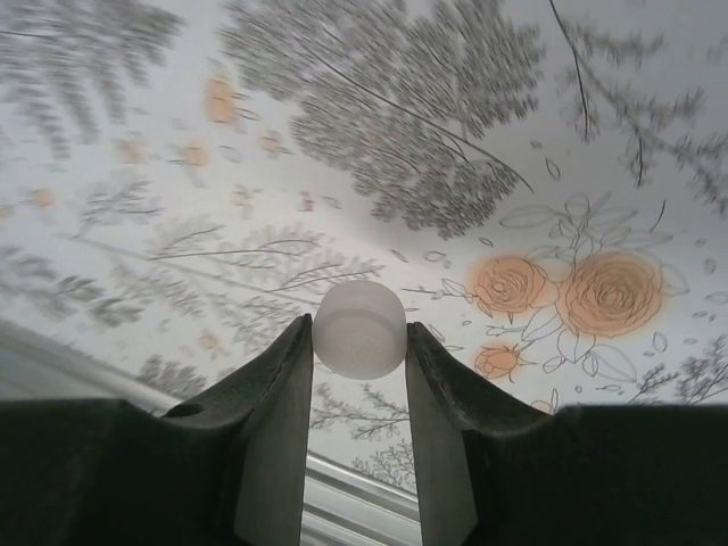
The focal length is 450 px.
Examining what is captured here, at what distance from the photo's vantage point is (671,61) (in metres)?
0.148

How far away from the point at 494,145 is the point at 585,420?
5.90 inches

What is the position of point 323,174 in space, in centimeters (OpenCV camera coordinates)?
(-1.8, -4.0, 18.7)

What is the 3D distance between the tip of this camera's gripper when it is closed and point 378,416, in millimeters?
101

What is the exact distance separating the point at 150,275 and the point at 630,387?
23.4 centimetres

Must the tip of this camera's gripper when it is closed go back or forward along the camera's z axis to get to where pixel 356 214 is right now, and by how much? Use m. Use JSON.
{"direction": "forward", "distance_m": 0.042}

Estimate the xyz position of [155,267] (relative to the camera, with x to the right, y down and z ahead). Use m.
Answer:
(-0.105, -0.002, 0.222)

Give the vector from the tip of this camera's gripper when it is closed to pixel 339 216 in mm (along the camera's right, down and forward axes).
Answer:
(-10, -43, 44)

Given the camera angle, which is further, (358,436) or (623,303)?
(358,436)

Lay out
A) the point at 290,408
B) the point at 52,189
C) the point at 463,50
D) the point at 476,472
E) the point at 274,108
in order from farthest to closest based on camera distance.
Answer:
the point at 52,189 > the point at 274,108 > the point at 463,50 > the point at 290,408 > the point at 476,472

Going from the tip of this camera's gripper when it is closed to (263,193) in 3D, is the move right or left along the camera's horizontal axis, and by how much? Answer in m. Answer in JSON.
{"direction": "left", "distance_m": 0.043}

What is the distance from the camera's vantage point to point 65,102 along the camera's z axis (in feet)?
0.643

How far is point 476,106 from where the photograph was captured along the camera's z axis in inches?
6.51

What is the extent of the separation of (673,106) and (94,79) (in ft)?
0.743

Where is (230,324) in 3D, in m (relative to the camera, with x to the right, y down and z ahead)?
(-0.069, 0.027, 0.227)

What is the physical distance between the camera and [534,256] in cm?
18.4

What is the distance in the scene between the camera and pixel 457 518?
71mm

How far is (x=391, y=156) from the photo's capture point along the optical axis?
17.9cm

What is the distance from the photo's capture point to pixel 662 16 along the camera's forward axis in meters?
0.144

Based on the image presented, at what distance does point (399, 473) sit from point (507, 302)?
120mm

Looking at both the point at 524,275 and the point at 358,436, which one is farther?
the point at 358,436

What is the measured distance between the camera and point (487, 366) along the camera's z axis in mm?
209

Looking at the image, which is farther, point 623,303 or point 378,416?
point 378,416

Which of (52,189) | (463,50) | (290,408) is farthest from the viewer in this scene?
(52,189)

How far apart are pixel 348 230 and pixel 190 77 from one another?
9.0 cm

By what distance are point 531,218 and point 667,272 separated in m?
0.058

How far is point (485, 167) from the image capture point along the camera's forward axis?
173 mm
